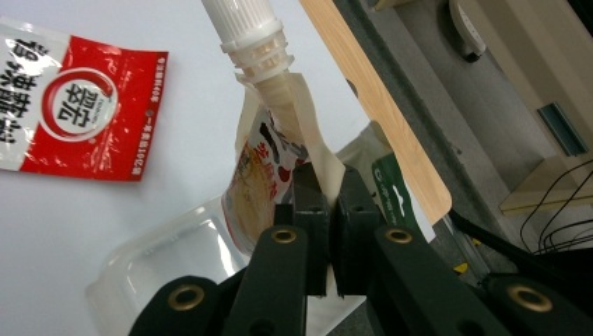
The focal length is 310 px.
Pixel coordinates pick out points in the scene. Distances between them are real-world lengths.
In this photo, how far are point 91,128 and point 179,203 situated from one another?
0.371 ft

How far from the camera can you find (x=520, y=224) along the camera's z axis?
1.43 m

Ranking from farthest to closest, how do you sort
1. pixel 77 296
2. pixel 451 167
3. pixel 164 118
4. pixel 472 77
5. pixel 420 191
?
1. pixel 472 77
2. pixel 451 167
3. pixel 420 191
4. pixel 164 118
5. pixel 77 296

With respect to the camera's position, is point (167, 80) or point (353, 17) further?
point (353, 17)

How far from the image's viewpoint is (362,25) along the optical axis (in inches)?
56.53

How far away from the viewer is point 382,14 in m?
1.51

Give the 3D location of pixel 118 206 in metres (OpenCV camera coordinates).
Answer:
(-0.173, 0.038, 0.293)

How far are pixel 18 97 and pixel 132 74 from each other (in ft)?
0.33

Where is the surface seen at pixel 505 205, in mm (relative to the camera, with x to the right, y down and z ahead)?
(971, 174, 1397)

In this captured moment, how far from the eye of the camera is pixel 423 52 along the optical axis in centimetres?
154.1

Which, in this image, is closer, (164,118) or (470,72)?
(164,118)

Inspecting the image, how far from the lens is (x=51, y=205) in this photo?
27.3 cm

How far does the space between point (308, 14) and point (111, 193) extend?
15.49 inches

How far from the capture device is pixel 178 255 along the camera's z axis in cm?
30.2

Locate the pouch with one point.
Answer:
(266,175)

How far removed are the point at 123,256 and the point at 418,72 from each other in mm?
1529

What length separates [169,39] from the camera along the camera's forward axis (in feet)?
1.20

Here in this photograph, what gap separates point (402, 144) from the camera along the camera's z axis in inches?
19.30
